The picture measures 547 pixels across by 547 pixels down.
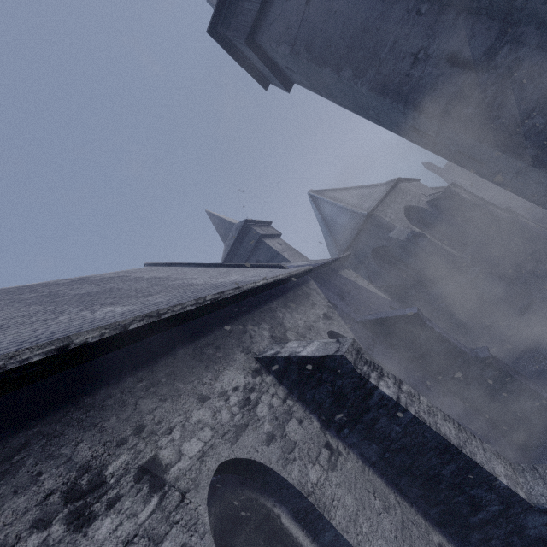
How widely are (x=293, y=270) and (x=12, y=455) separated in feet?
21.9

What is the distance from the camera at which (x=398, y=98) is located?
792 cm

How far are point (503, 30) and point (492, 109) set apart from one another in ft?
5.90

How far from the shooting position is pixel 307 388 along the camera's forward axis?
4.21 metres

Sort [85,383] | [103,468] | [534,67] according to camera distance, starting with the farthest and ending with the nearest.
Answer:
[534,67] > [85,383] > [103,468]

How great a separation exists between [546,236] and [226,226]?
19349 mm

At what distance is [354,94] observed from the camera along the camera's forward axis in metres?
9.31

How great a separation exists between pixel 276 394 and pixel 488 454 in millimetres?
2897

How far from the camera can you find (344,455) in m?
3.87

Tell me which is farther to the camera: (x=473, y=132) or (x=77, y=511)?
(x=473, y=132)

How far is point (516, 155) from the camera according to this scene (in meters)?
6.86

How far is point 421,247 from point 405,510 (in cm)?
1092

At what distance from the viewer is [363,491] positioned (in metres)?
3.55

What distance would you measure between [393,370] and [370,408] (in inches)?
131

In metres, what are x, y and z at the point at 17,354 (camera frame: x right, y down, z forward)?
(-2.16, 0.68, 2.31)

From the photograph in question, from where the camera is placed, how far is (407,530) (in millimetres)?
3400

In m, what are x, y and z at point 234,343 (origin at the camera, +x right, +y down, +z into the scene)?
(-0.66, 1.19, 4.68)

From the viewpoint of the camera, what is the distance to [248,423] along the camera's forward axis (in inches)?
139

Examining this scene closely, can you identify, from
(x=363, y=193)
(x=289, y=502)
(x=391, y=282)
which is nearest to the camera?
(x=289, y=502)

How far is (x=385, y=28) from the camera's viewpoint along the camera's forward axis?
7.87 metres

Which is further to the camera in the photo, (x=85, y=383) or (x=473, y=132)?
(x=473, y=132)

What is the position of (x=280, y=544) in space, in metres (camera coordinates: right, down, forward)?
(0.08, 2.93, 2.96)

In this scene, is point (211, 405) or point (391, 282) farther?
point (391, 282)
